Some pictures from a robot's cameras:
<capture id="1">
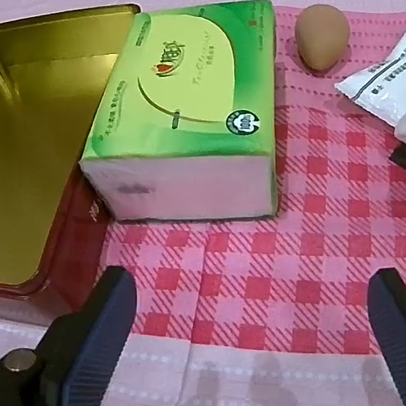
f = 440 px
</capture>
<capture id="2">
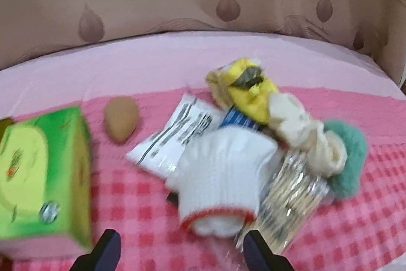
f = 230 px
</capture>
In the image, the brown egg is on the left.
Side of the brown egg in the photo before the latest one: right.
